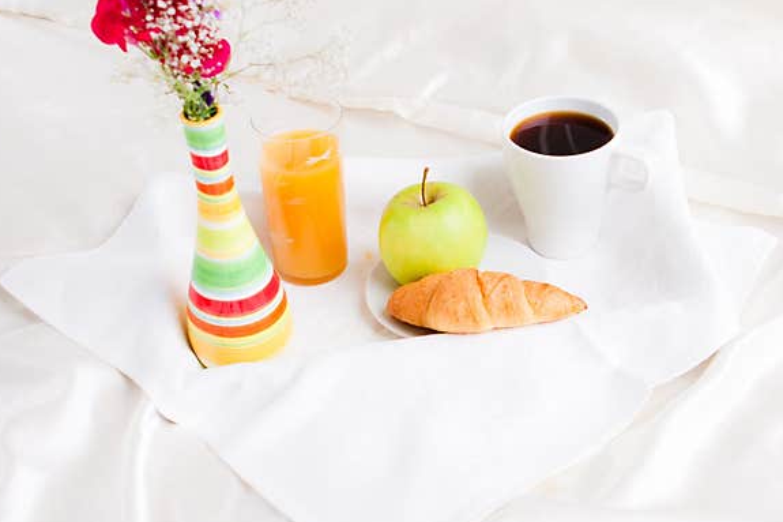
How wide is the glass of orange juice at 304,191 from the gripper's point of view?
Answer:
0.06 m
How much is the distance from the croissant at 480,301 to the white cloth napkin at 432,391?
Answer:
0.07 m
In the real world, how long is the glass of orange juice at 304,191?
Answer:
0.12 m
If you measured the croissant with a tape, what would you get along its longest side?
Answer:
0.13 m
